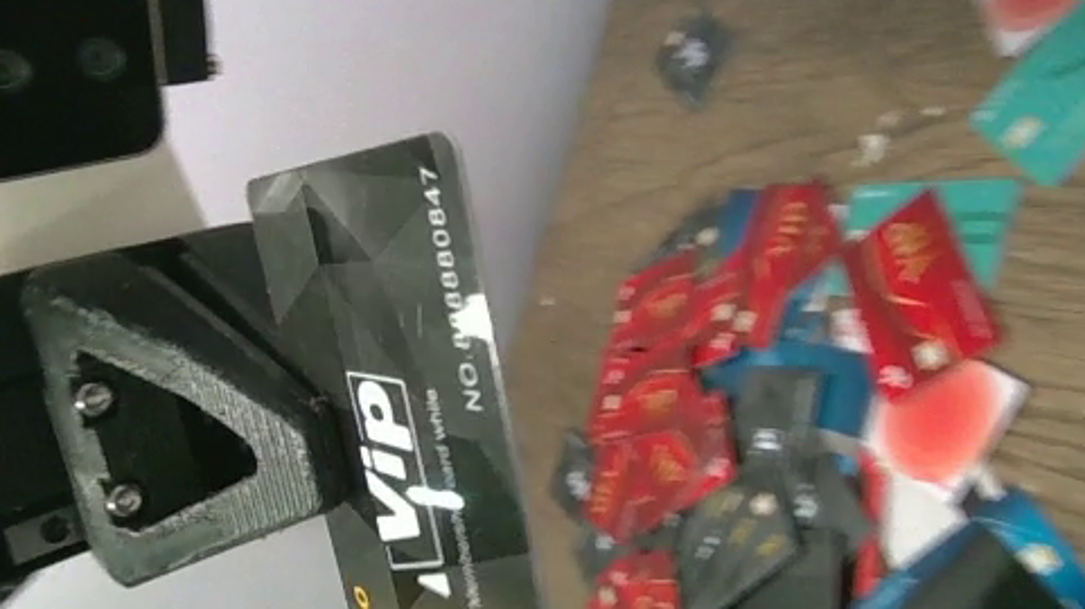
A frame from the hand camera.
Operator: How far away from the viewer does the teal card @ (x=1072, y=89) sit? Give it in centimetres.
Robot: Roughly 32.8 centimetres.
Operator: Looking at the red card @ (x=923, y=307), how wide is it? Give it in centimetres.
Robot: Roughly 4.7 centimetres.
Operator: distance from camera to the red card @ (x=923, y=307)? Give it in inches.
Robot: Roughly 14.5 inches.
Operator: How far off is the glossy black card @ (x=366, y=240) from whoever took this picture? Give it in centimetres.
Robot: Roughly 10.9 centimetres.
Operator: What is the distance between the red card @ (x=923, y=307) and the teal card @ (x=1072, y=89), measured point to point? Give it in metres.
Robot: Roughly 0.095 metres.
